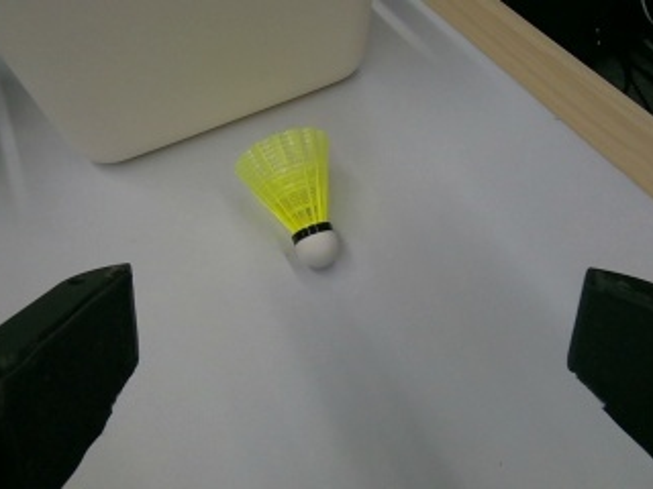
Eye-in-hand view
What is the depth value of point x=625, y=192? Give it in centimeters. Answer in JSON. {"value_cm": 32.1}
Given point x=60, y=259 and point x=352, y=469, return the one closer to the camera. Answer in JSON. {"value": "point x=352, y=469"}
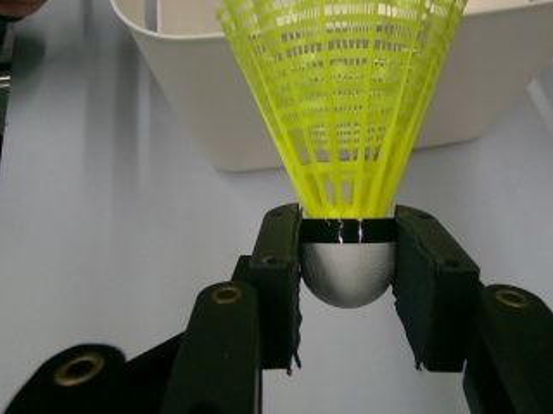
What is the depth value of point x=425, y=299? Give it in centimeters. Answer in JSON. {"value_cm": 7.1}
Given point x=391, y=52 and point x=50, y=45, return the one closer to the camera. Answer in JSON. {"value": "point x=391, y=52"}
